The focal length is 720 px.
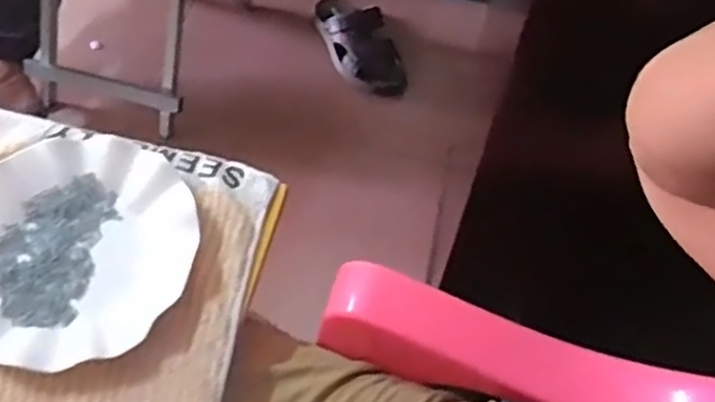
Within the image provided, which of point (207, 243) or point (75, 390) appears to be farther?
point (207, 243)

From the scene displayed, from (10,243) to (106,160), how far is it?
94 mm

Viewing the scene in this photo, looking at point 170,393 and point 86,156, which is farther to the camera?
point 86,156

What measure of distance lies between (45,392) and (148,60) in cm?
101.1

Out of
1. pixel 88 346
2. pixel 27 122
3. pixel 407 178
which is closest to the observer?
pixel 88 346

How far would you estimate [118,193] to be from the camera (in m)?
0.562

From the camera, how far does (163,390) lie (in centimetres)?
49.2

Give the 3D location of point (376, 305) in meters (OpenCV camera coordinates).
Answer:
(0.013, 0.076, 0.548)

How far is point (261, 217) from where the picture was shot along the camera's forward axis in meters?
0.561

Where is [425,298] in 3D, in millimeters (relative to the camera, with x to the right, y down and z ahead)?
(50, 71, 550)

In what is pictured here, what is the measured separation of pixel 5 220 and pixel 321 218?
2.001 feet

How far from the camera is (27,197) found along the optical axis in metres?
0.555

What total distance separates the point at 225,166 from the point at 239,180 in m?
0.020

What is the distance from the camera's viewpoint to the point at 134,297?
0.510 metres

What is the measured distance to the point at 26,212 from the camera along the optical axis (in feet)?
1.806

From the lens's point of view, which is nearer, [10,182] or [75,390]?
[75,390]

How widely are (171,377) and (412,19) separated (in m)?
1.105

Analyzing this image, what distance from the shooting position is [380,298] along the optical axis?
1.811ft

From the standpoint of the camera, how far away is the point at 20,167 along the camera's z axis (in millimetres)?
553

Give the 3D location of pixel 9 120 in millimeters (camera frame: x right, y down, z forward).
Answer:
(-308, -71, 614)

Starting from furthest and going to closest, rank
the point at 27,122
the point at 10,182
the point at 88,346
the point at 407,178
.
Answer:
1. the point at 407,178
2. the point at 27,122
3. the point at 10,182
4. the point at 88,346

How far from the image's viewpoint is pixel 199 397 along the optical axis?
0.492 m

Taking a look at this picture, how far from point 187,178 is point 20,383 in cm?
19.1
